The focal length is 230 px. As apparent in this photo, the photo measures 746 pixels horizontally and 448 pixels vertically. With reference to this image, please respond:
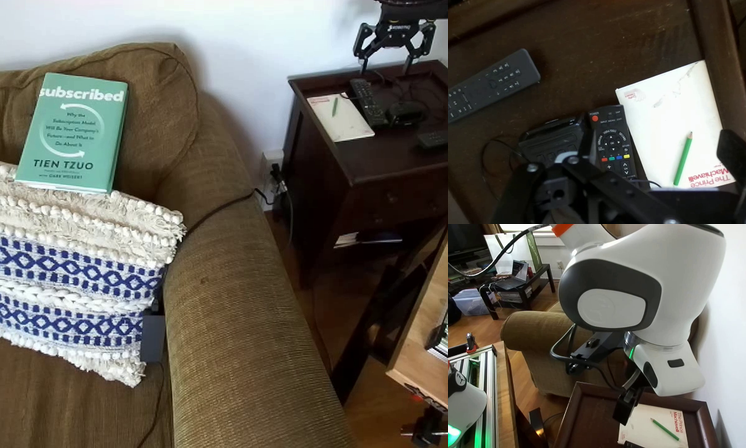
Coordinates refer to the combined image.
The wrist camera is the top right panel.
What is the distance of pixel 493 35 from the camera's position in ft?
1.057

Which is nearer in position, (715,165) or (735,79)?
(735,79)

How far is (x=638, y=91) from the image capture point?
12.26 inches

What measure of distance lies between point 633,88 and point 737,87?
0.424 feet

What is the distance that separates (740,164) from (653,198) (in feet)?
0.258

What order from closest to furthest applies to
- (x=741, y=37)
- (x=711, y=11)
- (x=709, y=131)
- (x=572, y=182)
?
(x=572, y=182) < (x=711, y=11) < (x=709, y=131) < (x=741, y=37)

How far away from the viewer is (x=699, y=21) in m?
0.272

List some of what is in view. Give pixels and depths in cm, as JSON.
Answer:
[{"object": "dark grey remote", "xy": [486, 87], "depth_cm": 32.0}, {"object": "green pencil", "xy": [683, 159], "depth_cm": 32.0}, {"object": "white book", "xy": [667, 109], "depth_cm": 31.1}]

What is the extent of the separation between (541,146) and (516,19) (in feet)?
0.563

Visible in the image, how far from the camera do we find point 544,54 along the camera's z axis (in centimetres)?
31.9

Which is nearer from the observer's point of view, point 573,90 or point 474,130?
point 573,90

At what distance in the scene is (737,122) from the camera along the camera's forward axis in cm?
28.8

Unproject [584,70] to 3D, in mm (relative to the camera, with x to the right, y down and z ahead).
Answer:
(-17, -58, 317)

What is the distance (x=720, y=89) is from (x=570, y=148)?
0.211 meters

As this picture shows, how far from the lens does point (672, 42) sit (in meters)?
0.290

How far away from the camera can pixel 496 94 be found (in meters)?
0.322

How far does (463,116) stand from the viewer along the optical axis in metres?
0.343

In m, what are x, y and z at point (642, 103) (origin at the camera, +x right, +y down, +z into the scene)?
(0.063, -0.013, 0.314)
